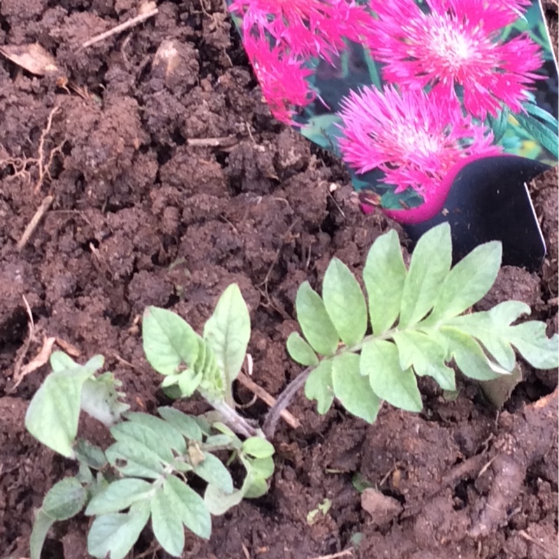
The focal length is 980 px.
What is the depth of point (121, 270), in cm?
29.2
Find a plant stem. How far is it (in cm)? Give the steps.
Location: (284, 402)
Opposite edges: (263, 432), (313, 365)
Apparent span = √((313 - 263)² + (432 - 365)²) = 84 px
Actual span ≈ 2.2 cm
Distance = focal length · actual span / apparent span = 980 · 2.2 / 84 = 25.7 cm
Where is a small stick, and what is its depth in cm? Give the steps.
Location: (119, 28)
Opposite edges: (80, 47), (158, 10)
Apparent span = √((158 - 80)² + (47 - 10)²) = 86 px
Actual span ≈ 2.9 cm
Distance = focal length · actual span / apparent span = 980 · 2.9 / 86 = 33.0 cm
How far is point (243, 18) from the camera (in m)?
0.304
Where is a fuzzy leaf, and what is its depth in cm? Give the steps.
Location: (385, 281)
Opposite edges: (382, 332), (386, 233)
Apparent span = √((386 - 382)² + (332 - 233)²) = 99 px
Actual span ≈ 2.4 cm
Distance = focal length · actual span / apparent span = 980 · 2.4 / 99 = 23.8 cm
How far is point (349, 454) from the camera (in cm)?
27.6
